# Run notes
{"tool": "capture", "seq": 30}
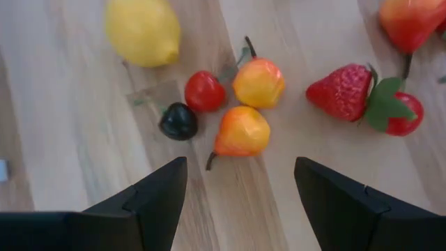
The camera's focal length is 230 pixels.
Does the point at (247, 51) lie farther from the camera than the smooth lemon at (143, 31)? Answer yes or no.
Yes
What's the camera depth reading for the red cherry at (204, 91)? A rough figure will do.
138mm
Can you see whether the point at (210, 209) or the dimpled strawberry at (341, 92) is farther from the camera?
The point at (210, 209)
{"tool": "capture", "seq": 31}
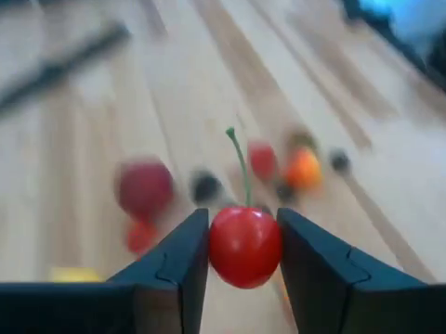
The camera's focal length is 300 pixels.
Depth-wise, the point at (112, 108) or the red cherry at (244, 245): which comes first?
The red cherry at (244, 245)
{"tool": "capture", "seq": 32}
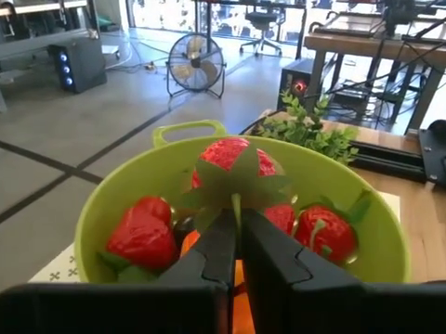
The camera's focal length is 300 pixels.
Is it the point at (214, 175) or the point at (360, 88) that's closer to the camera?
The point at (214, 175)
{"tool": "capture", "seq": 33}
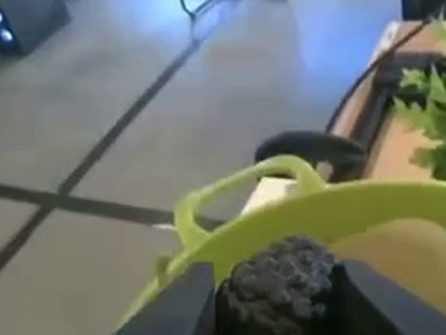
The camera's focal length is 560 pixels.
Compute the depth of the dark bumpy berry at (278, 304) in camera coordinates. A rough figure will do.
97mm
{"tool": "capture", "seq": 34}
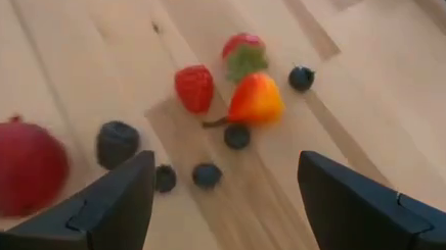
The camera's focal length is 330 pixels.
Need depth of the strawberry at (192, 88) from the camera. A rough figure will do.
186mm
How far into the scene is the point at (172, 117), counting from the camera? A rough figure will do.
196mm
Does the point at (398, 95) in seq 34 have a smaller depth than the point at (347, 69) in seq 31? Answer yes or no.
Yes
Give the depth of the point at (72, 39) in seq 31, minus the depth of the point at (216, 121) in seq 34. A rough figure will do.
214mm
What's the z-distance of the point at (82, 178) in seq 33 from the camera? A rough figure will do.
2120mm
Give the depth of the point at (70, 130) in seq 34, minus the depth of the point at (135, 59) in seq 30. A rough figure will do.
52mm
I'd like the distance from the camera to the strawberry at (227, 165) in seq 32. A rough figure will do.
119mm
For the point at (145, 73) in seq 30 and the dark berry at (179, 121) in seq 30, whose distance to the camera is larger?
The point at (145, 73) in seq 30
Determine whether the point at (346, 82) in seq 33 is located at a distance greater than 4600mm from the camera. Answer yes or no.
No
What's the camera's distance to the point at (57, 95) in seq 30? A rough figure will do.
171mm
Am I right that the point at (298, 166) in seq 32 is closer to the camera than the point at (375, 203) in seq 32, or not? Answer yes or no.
No
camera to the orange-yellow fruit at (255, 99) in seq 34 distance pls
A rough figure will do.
179mm
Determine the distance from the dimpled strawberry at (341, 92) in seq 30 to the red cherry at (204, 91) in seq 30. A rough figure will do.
79mm
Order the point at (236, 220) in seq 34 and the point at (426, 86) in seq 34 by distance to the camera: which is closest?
The point at (236, 220) in seq 34
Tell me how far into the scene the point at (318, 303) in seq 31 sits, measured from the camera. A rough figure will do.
71mm
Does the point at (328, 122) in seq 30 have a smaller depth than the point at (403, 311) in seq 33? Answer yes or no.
No
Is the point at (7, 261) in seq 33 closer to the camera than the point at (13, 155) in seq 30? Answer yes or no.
No
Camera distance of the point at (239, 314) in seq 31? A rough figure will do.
203mm
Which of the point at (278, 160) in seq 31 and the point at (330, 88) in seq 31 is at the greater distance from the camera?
The point at (330, 88) in seq 31
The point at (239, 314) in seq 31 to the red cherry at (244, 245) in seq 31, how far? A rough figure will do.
142mm
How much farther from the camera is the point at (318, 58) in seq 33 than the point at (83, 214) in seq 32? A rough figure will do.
2230mm
